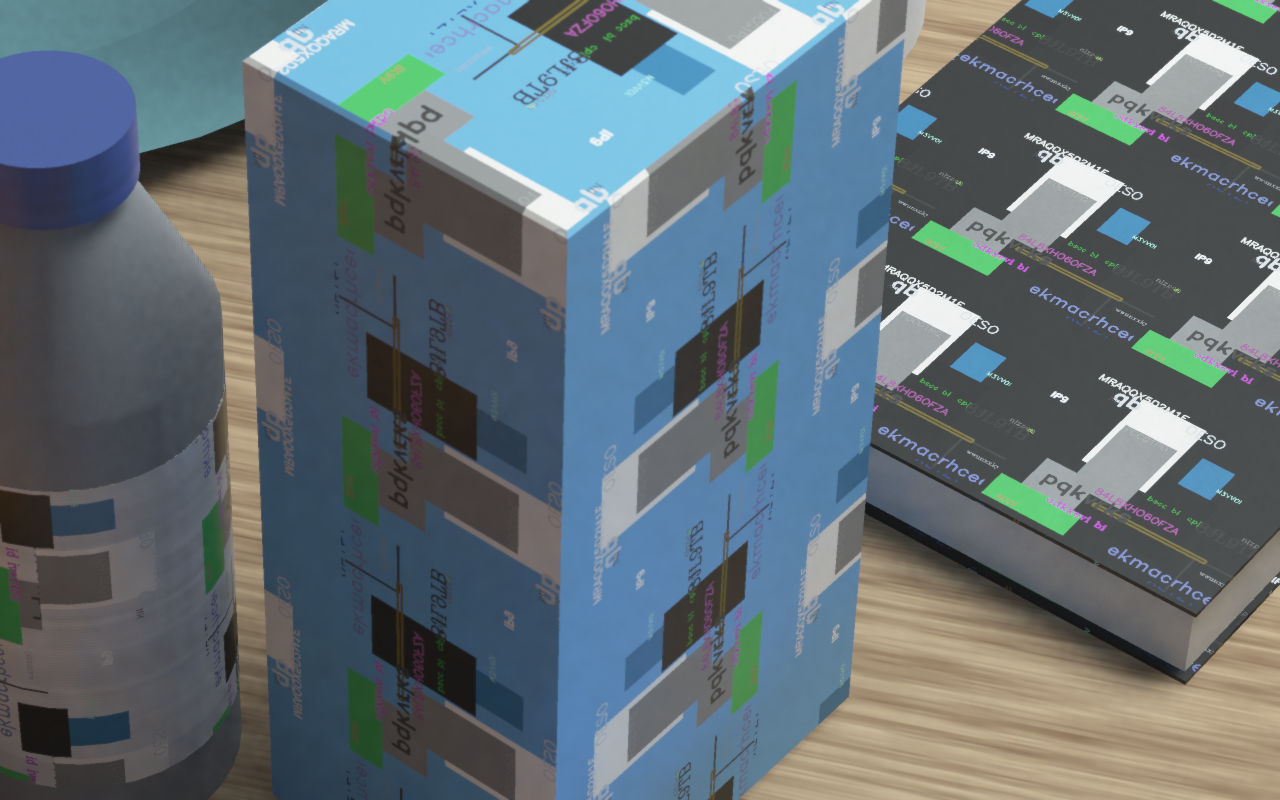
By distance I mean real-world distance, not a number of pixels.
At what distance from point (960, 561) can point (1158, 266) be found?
0.264 ft

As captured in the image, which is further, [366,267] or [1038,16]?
[1038,16]

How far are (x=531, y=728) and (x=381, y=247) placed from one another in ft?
0.306

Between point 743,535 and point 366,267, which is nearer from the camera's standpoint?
point 366,267

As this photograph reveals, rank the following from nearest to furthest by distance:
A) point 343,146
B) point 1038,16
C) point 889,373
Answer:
point 343,146 → point 889,373 → point 1038,16

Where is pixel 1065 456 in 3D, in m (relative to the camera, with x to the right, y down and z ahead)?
(0.081, 0.011, 0.866)

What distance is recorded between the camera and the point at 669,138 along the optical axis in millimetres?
694

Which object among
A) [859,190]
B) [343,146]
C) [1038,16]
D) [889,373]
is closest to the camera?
[343,146]

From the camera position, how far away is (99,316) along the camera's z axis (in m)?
0.740

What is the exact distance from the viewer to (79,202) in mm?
728

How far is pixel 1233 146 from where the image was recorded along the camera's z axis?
93.5 centimetres

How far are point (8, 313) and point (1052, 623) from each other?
225 mm

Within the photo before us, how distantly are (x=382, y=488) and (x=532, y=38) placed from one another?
8.3cm

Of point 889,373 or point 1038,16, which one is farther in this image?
point 1038,16

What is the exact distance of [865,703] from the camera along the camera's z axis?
33.19 inches

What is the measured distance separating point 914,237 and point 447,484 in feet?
0.669

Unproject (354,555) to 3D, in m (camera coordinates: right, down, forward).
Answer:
(-0.048, 0.026, 0.762)

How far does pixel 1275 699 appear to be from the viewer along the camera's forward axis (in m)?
0.847

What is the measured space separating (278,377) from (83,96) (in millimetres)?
56

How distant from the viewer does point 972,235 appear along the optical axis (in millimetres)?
913

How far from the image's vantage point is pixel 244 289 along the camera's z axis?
0.923 metres

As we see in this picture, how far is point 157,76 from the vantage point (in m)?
0.955

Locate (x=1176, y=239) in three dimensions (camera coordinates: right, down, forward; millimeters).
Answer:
(108, -32, 913)
